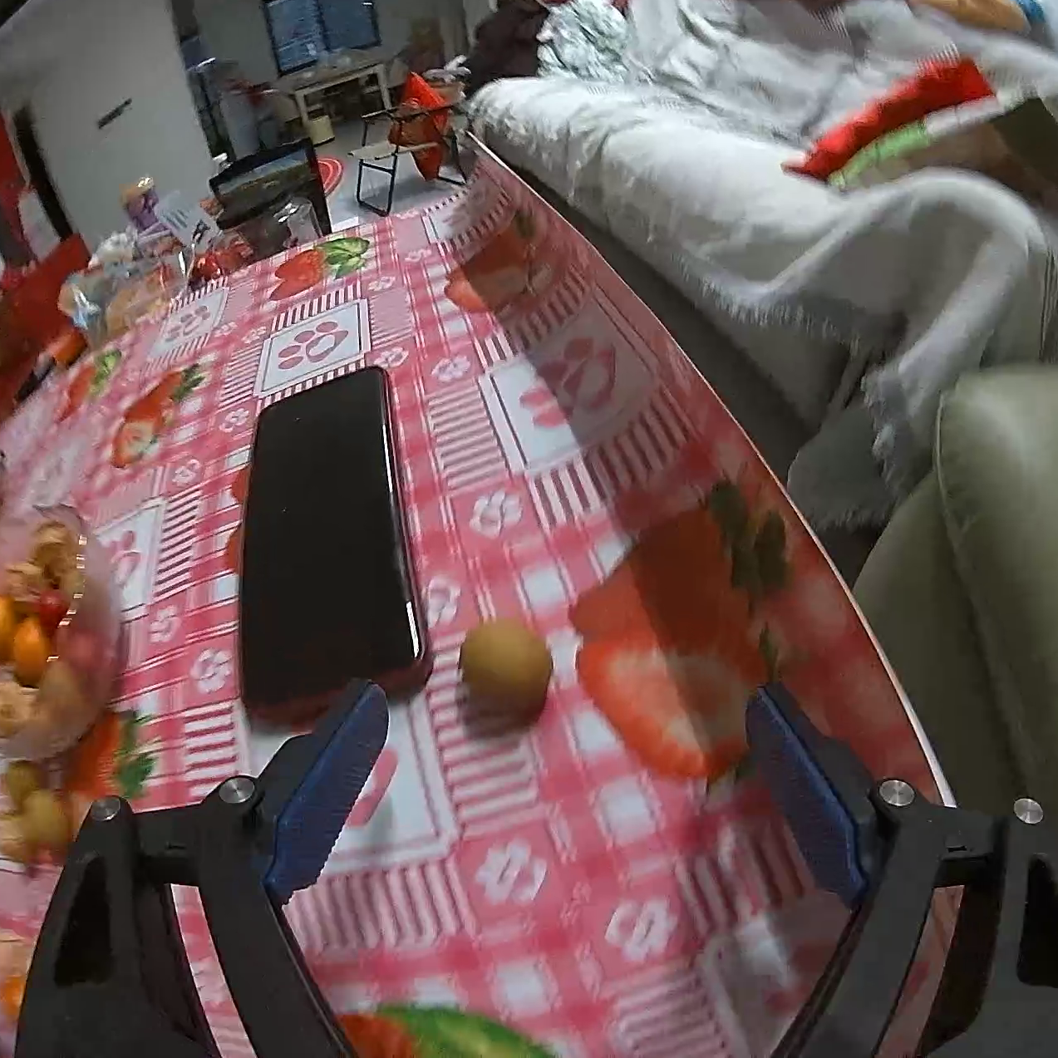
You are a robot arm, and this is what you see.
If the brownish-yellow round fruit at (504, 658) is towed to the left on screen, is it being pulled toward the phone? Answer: yes
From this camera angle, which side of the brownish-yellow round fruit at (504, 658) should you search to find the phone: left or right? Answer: left
